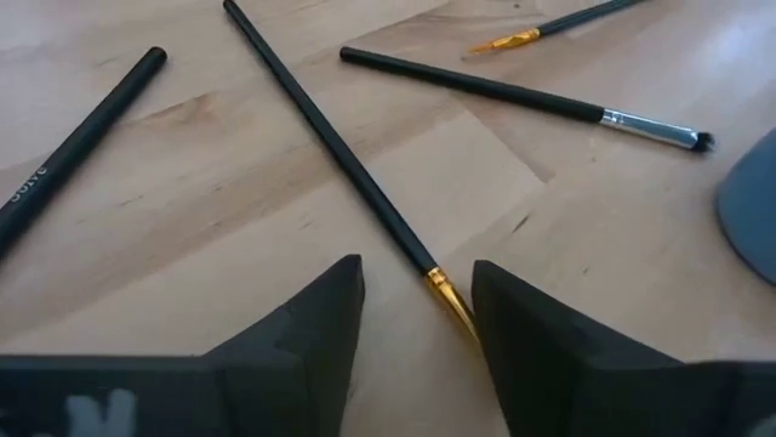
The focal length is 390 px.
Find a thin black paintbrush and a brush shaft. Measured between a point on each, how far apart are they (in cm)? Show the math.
Thin black paintbrush: at (341, 152), depth ≈ 12.0 cm
Brush shaft: at (535, 98), depth ≈ 14.4 cm
Difference across the image ≈ 7.3 cm
Depth difference = 14.4 − 12.0 = 2.4 cm
Straight-line distance = √(difference across the image² + depth difference²) = √(7.3² + 2.4²) = 7.7 cm
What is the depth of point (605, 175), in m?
0.136
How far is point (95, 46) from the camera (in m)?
0.129
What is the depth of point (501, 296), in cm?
8.7
